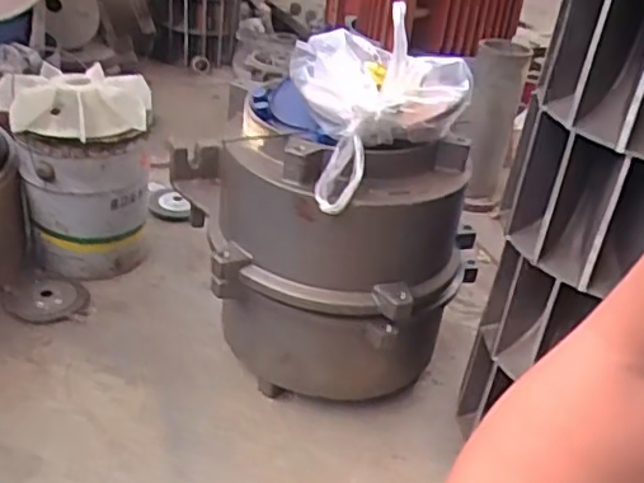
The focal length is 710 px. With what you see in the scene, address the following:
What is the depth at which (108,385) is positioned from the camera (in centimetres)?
80.8

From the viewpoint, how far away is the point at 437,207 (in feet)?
2.276

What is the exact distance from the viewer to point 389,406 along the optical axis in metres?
0.829

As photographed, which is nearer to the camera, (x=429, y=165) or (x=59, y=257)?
(x=429, y=165)

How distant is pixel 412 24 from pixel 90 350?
94.4 centimetres

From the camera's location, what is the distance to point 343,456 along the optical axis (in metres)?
0.758

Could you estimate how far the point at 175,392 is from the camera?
80.8cm

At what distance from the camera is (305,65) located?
2.400ft

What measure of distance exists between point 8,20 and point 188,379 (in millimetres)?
686

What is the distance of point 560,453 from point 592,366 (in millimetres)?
50

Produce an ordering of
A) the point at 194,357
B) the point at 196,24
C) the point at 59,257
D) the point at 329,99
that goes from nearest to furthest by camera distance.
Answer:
the point at 329,99 → the point at 194,357 → the point at 59,257 → the point at 196,24

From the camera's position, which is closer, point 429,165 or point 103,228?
point 429,165

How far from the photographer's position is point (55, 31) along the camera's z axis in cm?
158.5

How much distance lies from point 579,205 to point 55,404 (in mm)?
576

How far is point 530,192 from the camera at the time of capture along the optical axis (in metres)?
0.646

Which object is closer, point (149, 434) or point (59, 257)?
point (149, 434)

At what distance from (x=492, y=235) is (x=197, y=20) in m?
0.973

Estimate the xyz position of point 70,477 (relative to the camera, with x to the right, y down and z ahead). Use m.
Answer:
(-0.245, 0.230, 0.695)

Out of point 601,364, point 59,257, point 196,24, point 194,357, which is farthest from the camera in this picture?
point 196,24

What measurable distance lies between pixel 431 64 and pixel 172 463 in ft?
1.574

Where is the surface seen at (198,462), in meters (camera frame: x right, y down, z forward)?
(-0.126, 0.226, 0.730)

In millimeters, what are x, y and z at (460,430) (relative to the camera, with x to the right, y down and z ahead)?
(159, 216, 815)

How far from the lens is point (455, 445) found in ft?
2.648
